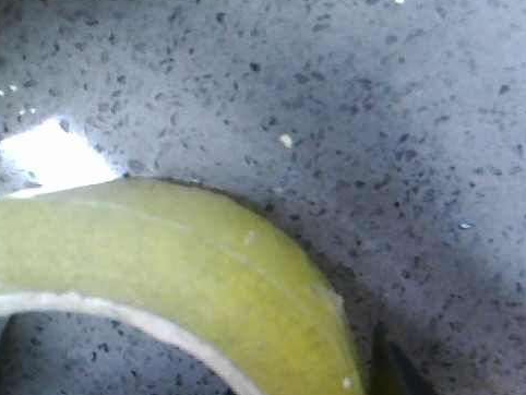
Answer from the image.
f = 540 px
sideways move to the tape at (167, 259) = 2.5cm left
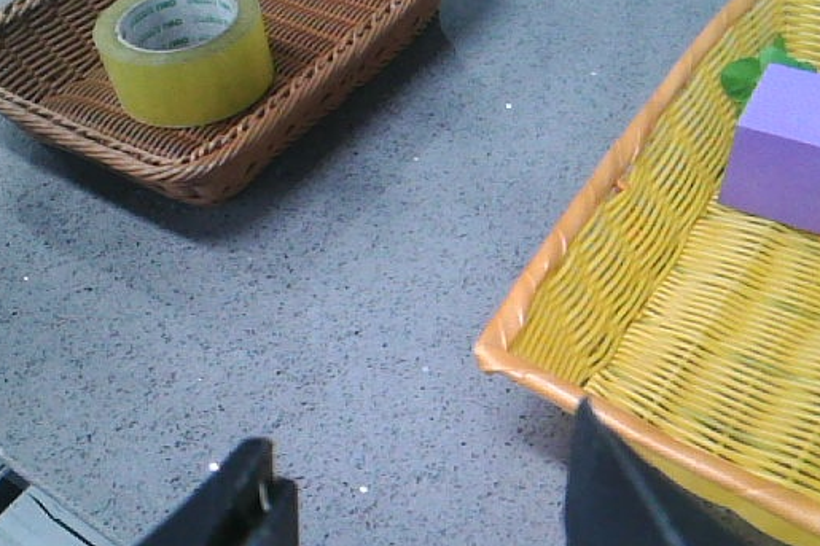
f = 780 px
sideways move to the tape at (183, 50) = 14.9cm left
